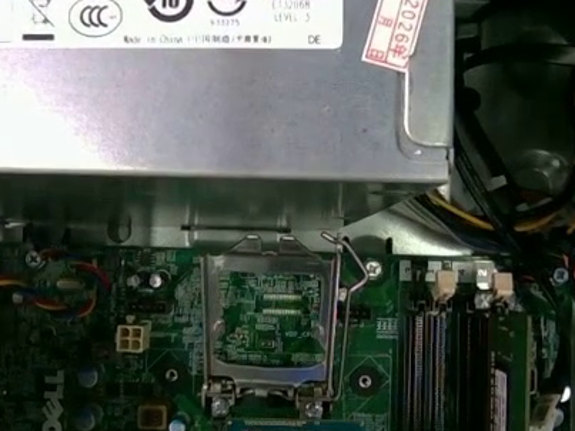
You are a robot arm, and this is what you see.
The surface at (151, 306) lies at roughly 215 millimetres from the camera.
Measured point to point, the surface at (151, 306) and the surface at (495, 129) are 156 millimetres apart.
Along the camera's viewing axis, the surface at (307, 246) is 225 millimetres out.
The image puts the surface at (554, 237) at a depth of 196 millimetres.
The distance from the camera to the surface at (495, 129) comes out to 236 millimetres.
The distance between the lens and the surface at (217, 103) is 81 millimetres.
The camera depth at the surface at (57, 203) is 139 millimetres.
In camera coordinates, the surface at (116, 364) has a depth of 214 millimetres.
